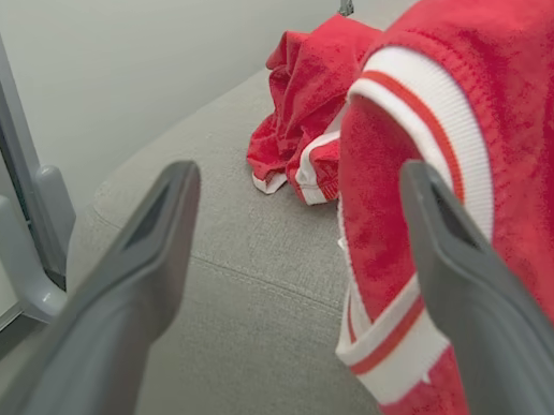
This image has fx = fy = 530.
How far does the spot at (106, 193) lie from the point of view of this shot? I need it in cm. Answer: Roughly 51.0cm from the viewpoint.
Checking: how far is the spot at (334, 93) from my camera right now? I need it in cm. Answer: Estimated at 37.4cm.
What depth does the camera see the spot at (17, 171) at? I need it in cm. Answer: Roughly 72.5cm.
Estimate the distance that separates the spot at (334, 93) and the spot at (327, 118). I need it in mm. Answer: I'd say 25mm.
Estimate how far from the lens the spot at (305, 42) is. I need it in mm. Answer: Maybe 377mm.
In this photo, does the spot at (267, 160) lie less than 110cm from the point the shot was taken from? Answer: yep
